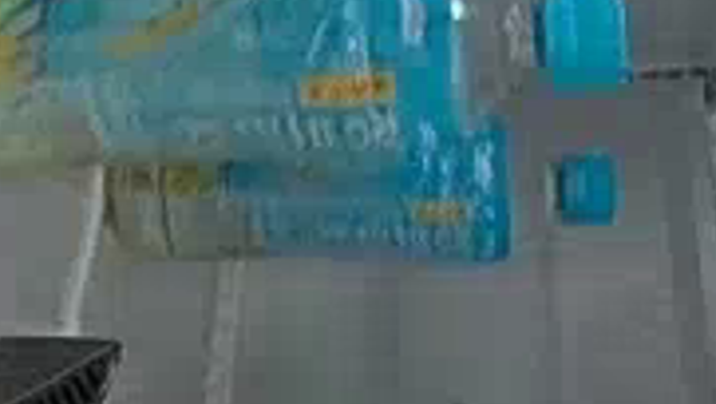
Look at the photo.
<question>Estimate depth: point <654, 255>.</question>
<answer>48.5 centimeters</answer>
<question>Estimate depth: point <504, 223>.</question>
<answer>34.0 centimeters</answer>
<question>Estimate depth: point <5, 144>.</question>
<answer>25.5 centimeters</answer>
<question>Estimate depth: point <361, 81>.</question>
<answer>22.6 centimeters</answer>
<question>Estimate depth: point <543, 203>.</question>
<answer>50.4 centimeters</answer>
<question>Estimate depth: point <77, 295>.</question>
<answer>34.5 centimeters</answer>
